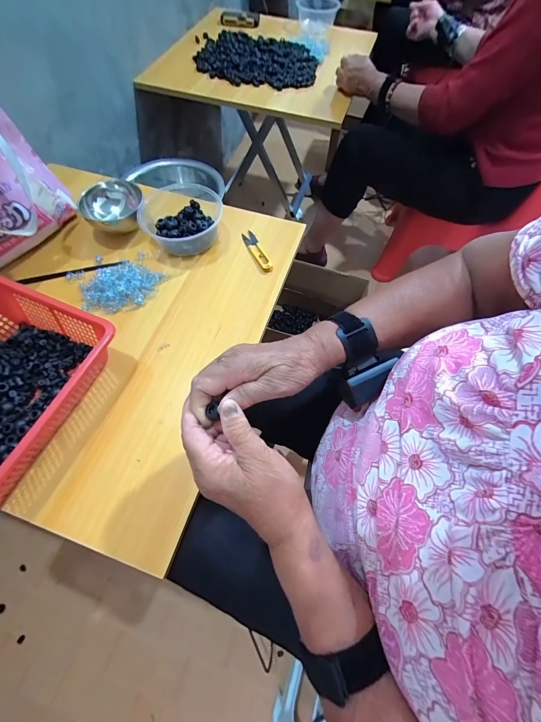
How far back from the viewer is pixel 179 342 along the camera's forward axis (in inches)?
18.03

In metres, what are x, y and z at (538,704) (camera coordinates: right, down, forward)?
(0.111, 0.142, 0.121)

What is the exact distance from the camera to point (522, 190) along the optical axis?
771 mm

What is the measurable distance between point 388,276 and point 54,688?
1.51 metres

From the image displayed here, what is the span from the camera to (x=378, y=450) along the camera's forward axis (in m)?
0.26

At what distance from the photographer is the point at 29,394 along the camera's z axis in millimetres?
405

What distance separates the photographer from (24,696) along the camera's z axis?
0.65m

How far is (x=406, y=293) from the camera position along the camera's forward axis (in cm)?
30.5

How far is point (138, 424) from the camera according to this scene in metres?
0.40

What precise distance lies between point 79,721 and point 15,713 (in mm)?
142

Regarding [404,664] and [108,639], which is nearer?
[404,664]

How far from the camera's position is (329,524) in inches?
11.84

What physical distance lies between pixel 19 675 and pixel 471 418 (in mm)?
1070

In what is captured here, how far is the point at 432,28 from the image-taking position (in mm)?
881

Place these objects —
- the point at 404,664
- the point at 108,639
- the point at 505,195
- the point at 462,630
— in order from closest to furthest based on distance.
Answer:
the point at 462,630 < the point at 404,664 < the point at 108,639 < the point at 505,195

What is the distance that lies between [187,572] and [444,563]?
1.036 feet

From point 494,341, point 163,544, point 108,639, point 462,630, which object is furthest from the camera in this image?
point 108,639

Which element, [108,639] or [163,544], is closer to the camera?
[163,544]

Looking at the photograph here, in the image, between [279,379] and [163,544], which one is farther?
[163,544]

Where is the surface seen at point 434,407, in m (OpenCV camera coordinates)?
(0.120, 0.034, 0.215)

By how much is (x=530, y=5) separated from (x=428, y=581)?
0.97 meters

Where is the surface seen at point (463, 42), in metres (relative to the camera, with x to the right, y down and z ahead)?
(0.593, -0.976, 0.897)

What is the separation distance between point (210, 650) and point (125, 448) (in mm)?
653
